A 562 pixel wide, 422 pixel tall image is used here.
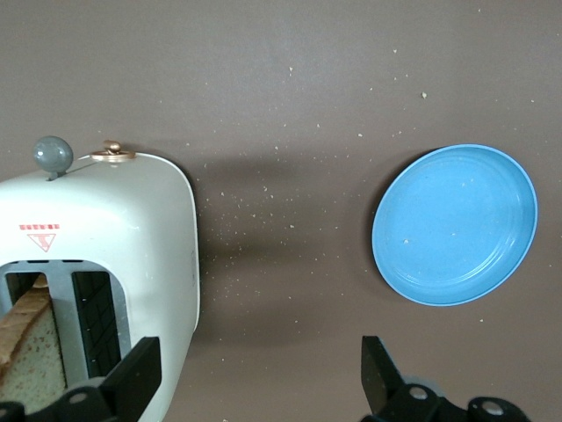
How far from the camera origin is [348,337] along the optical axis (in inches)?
17.64

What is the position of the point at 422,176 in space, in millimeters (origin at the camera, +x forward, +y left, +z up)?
(386, -158, 44)

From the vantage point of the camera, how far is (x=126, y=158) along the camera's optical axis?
1.021 ft

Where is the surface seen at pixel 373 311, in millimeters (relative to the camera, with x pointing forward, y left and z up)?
(440, -116, -126)

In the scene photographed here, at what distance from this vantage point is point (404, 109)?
371mm

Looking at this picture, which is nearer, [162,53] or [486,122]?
[162,53]

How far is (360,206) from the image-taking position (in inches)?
15.66

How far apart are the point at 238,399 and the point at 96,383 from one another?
1.288ft

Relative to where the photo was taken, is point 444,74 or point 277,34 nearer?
point 277,34

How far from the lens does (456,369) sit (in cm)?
48.0

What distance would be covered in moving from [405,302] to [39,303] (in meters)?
0.391

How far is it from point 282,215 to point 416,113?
0.187 m

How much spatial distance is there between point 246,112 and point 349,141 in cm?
11.7

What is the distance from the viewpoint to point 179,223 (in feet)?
0.998

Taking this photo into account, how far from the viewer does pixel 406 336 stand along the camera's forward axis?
1.495ft

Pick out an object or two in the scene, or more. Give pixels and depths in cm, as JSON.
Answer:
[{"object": "toaster", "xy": [132, 229], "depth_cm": 22.3}, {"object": "blue plate", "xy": [454, 224], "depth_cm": 40.8}]

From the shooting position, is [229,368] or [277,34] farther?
[229,368]

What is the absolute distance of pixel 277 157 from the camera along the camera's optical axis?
0.374 metres
